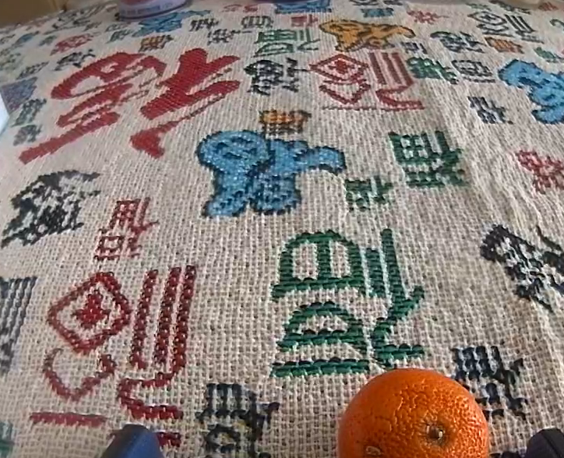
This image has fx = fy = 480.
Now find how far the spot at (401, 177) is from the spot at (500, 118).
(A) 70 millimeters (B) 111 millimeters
(A) 70 millimeters
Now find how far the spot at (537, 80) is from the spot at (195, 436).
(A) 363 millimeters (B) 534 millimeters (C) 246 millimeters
(C) 246 millimeters
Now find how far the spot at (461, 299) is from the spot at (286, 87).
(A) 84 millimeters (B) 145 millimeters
(B) 145 millimeters
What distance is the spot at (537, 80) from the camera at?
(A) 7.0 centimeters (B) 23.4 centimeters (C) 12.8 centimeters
(B) 23.4 centimeters
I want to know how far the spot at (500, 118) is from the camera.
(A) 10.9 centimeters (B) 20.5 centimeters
(B) 20.5 centimeters
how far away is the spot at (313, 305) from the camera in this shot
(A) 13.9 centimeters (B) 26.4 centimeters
(A) 13.9 centimeters
